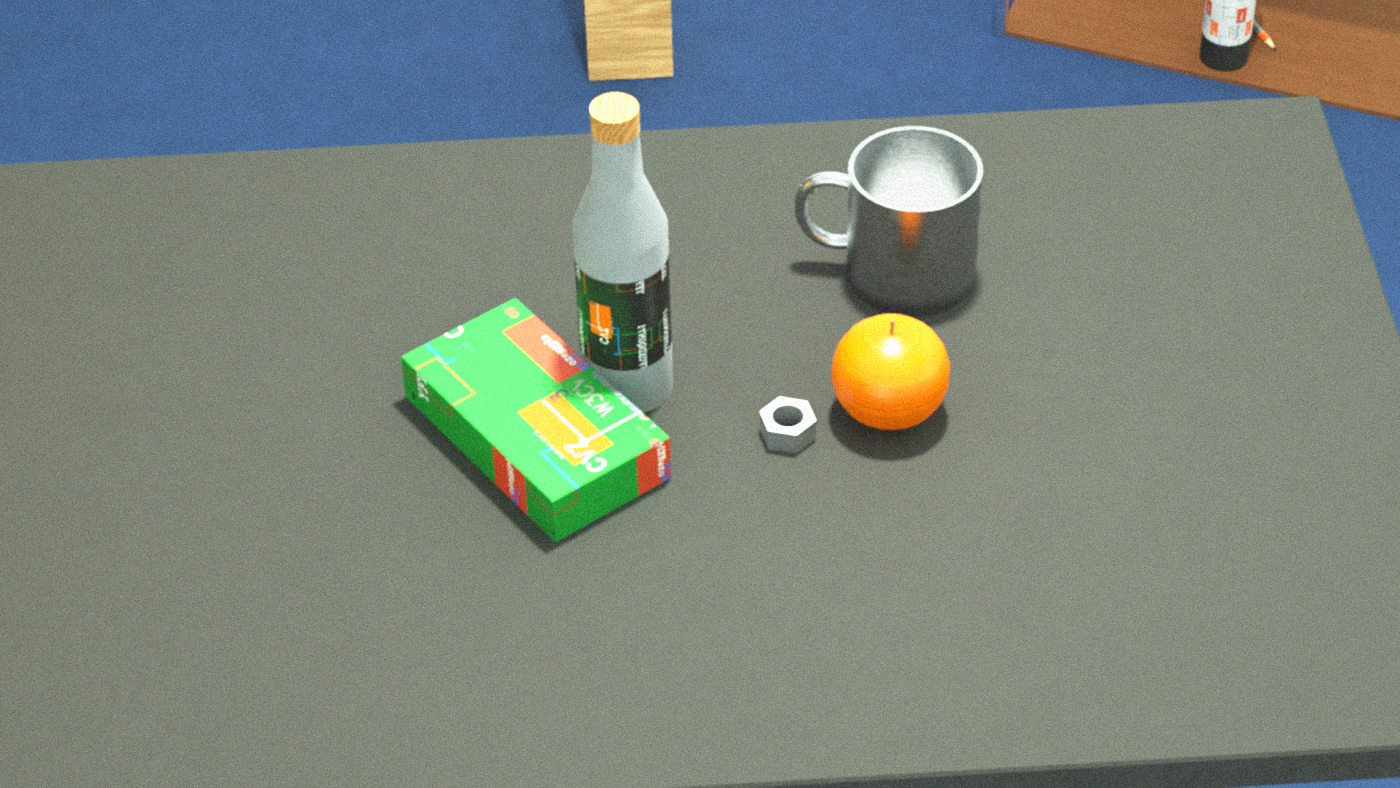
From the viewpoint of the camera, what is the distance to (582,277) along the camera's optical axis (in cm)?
188.7

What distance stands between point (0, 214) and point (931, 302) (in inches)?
25.98

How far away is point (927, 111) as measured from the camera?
366.9cm

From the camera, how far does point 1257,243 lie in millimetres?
2066

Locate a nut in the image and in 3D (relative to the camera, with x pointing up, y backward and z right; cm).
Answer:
(787, 415), at (-1.4, -194.1, 5.7)

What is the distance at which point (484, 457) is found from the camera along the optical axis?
1905mm

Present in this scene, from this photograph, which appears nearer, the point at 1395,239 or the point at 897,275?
the point at 897,275

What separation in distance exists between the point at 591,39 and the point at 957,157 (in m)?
1.711

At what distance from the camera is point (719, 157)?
214.4cm

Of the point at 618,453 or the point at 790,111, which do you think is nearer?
the point at 618,453

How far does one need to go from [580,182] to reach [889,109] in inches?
62.67

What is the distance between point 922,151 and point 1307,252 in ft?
0.907

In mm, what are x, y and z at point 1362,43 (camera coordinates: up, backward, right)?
(438, -3741, 828)

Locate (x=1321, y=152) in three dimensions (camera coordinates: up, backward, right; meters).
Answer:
(0.172, -2.135, 0.443)

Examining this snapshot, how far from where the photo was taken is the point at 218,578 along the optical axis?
1.856 metres

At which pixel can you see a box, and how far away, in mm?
(536, 419), 1899 mm

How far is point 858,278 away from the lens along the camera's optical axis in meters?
2.021

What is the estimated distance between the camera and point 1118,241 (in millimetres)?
2070

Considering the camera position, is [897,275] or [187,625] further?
[897,275]
